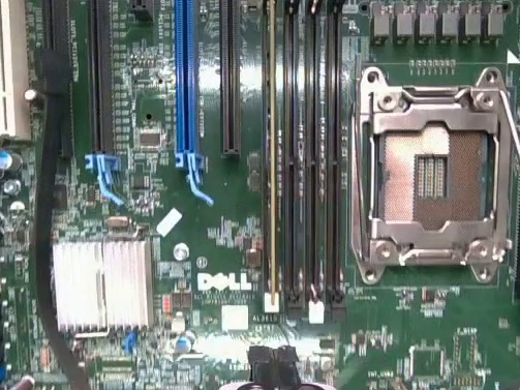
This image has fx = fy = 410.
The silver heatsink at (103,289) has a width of 4.6 centimetres.
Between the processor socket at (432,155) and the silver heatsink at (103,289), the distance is 16.9 centimetres.
